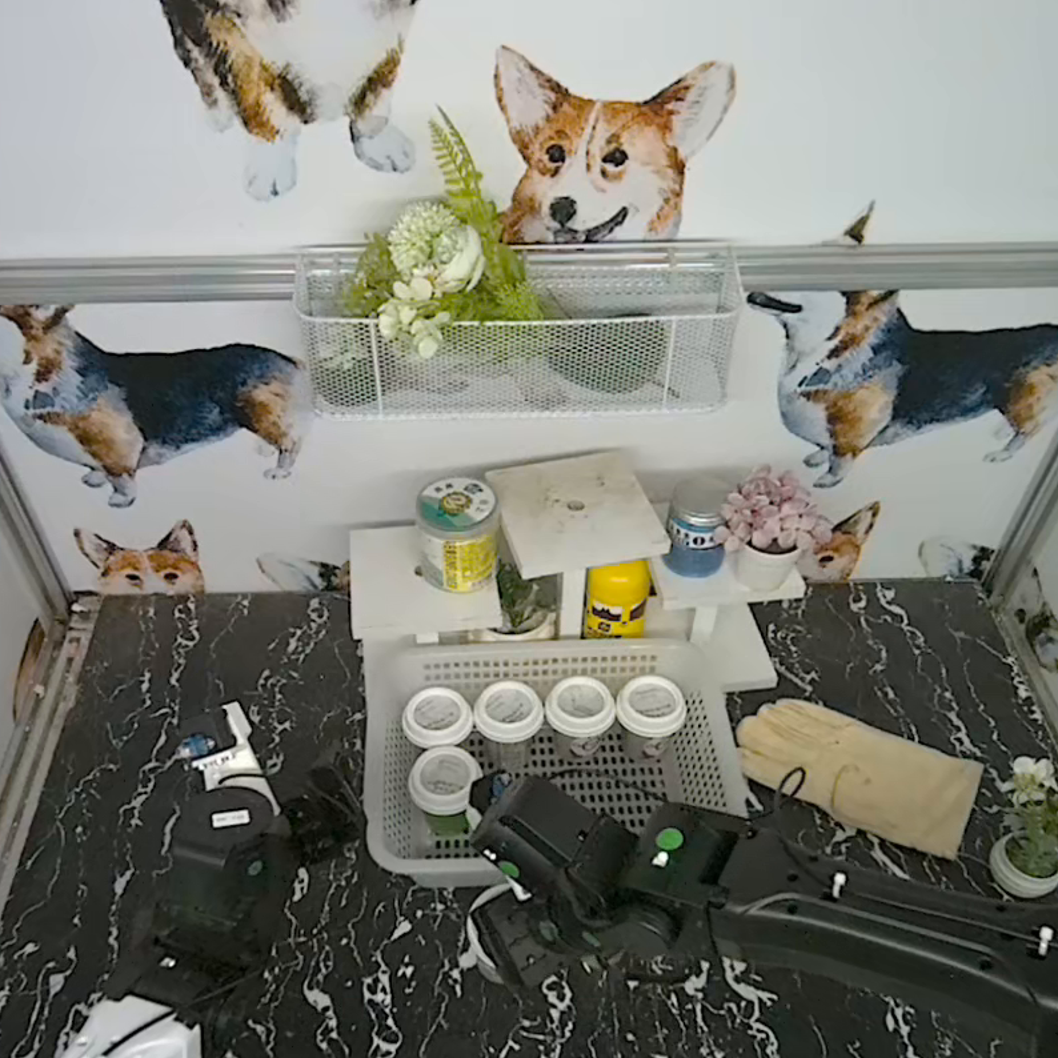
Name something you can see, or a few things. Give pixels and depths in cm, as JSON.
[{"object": "white plastic perforated basket", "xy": [704, 772], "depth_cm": 98.7}, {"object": "yellow jar on shelf", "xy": [617, 598], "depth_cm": 109.9}, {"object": "small green plant under shelf", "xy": [524, 601], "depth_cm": 112.4}, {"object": "beige work glove", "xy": [834, 756], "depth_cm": 107.7}]
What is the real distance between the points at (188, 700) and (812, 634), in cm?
74.2
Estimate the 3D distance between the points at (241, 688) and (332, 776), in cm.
43.8
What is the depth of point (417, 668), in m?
1.048
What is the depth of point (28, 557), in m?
1.177
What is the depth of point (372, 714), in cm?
99.5
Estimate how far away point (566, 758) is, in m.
1.069
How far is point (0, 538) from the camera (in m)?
1.149
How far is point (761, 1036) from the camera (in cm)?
88.5
